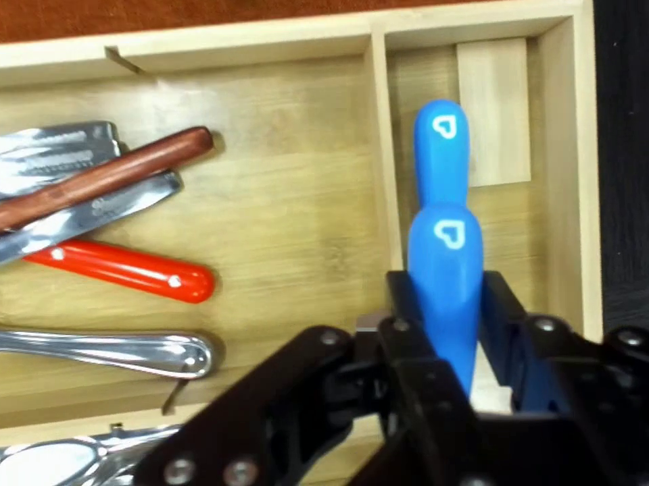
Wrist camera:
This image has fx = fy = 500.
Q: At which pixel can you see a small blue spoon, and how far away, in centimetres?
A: (446,262), 16 cm
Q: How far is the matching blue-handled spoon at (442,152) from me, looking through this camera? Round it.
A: 20 cm
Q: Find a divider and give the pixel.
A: (380,156)
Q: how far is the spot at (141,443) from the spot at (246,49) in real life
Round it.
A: 19 cm
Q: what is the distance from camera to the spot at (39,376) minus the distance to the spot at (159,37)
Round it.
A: 6 cm
